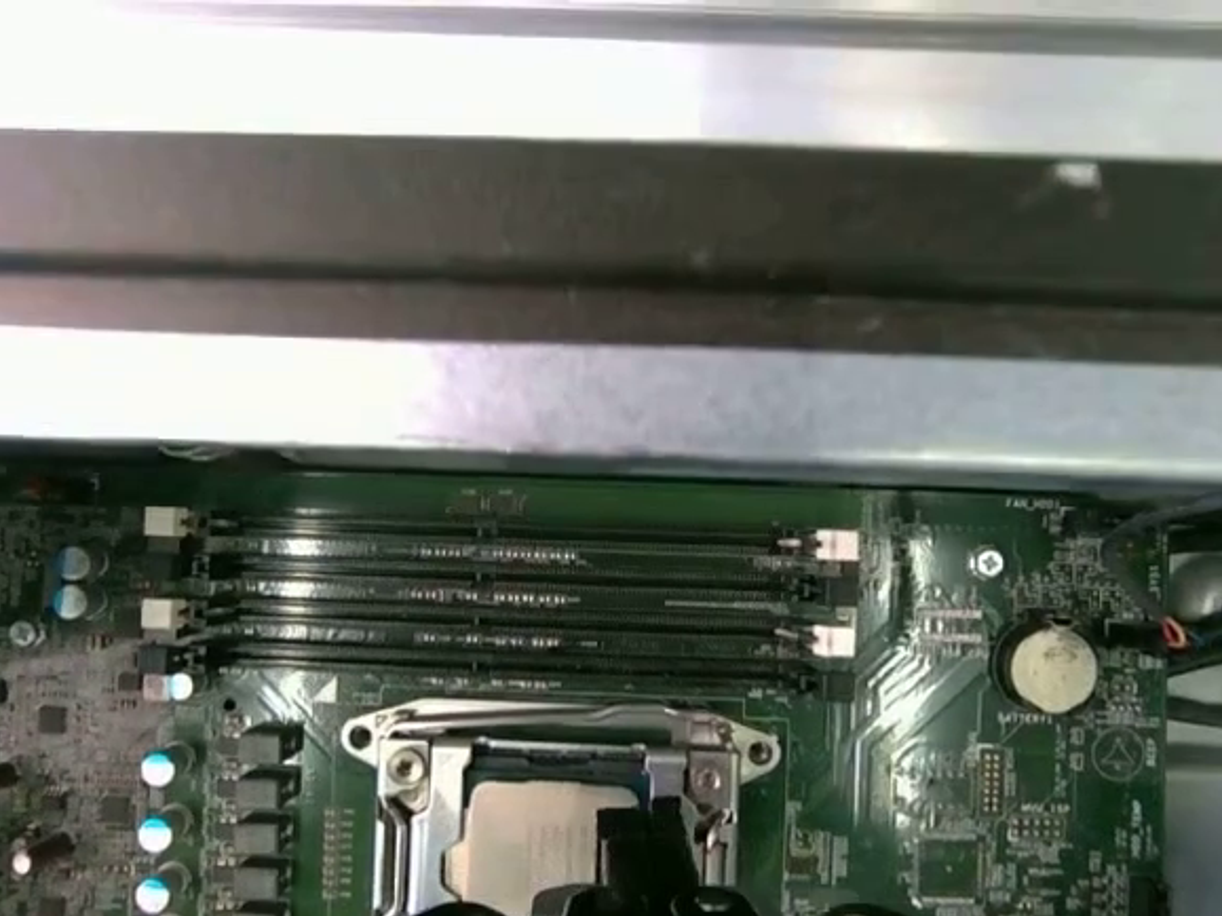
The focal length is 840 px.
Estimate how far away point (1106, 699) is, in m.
0.196
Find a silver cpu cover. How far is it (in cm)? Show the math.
Location: (492, 786)
Endpoints: (560, 706), (563, 887)
Span in the image = sqrt((563 - 560)^2 + (887 - 706)^2) = 181 px
True span: about 4.0 cm
Distance = focal length * true span / span in the image = 840 * 4.0 / 181 = 18.6 cm
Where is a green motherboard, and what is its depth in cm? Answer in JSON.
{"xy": [220, 611], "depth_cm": 19.2}
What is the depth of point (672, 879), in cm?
12.5
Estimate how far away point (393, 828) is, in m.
0.192
